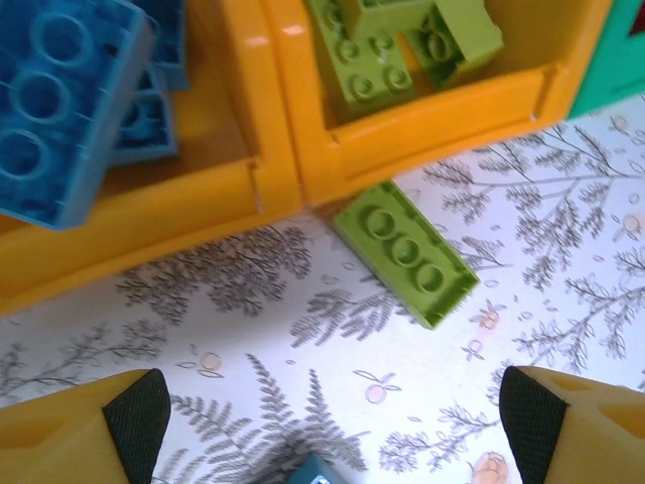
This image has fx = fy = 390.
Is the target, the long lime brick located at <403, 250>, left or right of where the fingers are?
Right.

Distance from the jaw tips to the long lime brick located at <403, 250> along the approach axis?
8.4 cm.

